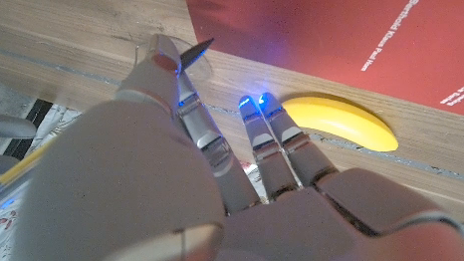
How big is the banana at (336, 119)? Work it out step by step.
Actual span ≈ 14.0 cm
Edges: (284, 102), (395, 138)
Apparent span = √((395 − 284)² + (138 − 102)²) = 117 px
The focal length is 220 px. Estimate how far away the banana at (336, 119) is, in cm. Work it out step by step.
Distance = focal length × actual span / apparent span = 220 × 14.0 / 117 = 26.3 cm
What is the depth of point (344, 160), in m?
0.411
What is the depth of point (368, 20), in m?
0.132
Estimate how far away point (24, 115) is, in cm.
71.8
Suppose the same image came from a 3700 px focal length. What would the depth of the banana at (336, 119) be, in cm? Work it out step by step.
Distance = focal length × actual span / apparent span = 3700 × 14.0 / 117 = 442.7 cm
